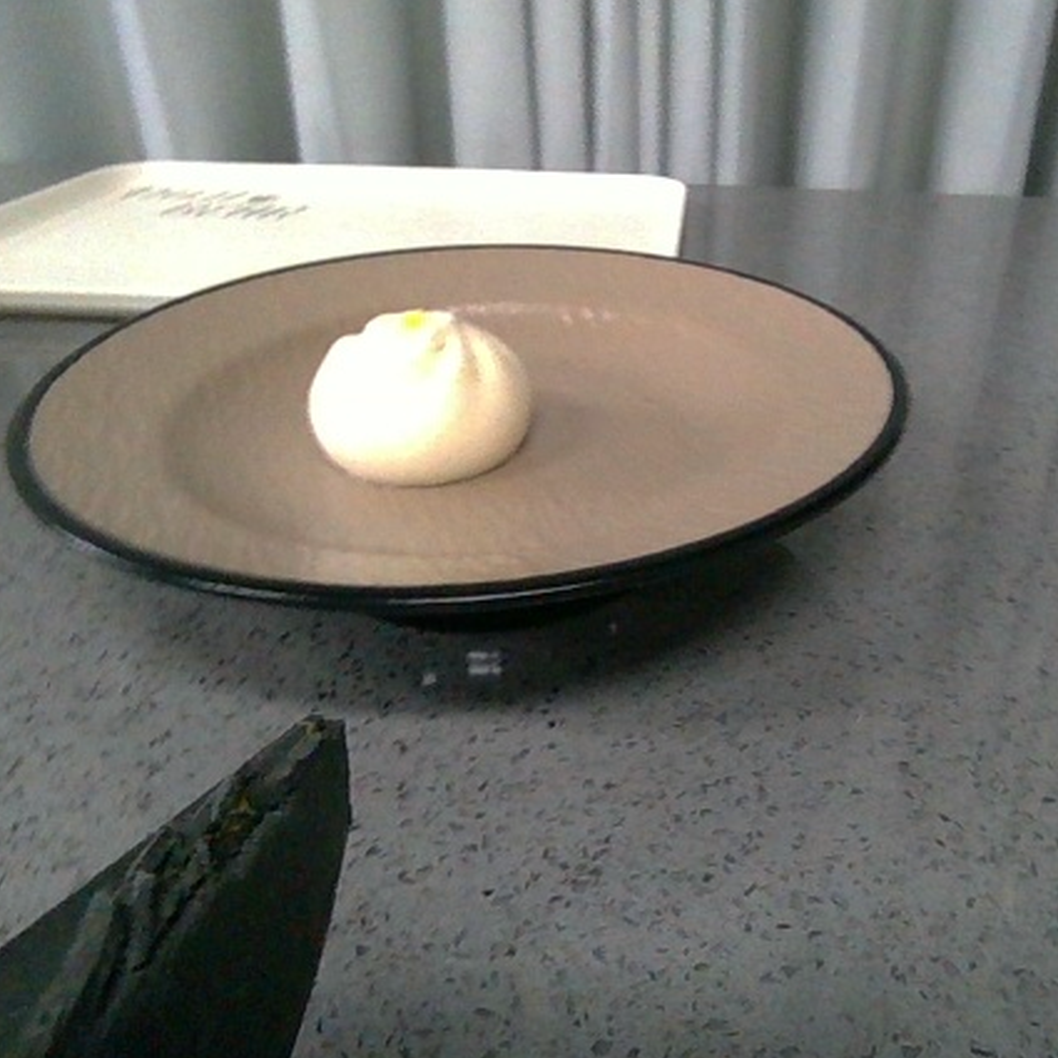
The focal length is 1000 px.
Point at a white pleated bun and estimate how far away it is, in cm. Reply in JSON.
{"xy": [421, 402], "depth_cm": 24.4}
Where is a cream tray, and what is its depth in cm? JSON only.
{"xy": [48, 237], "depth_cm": 54.8}
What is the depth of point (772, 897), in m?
0.176
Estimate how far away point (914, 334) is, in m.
0.433
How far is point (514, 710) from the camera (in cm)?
21.8
